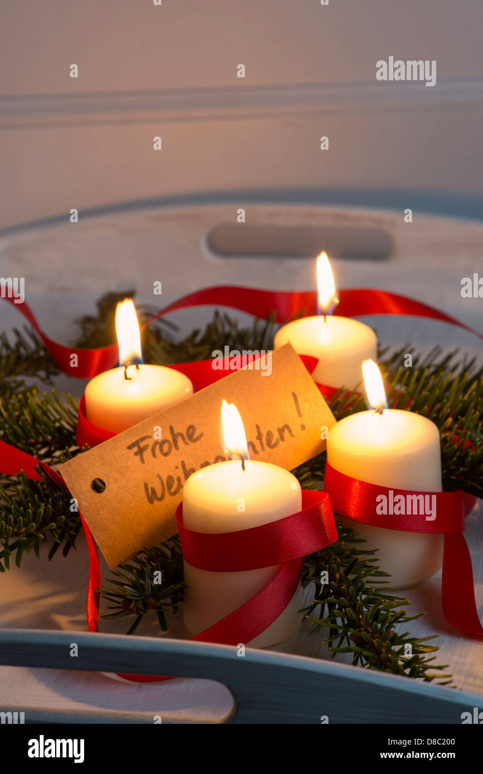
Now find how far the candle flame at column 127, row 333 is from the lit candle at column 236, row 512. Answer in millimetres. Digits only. 150
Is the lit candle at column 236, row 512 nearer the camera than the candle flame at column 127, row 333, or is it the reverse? lit candle
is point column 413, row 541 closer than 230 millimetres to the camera No.
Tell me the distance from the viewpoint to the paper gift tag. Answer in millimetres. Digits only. 537
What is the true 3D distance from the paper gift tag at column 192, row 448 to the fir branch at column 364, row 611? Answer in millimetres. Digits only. 109
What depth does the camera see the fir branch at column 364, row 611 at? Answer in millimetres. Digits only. 481
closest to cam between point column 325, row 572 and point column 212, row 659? point column 212, row 659
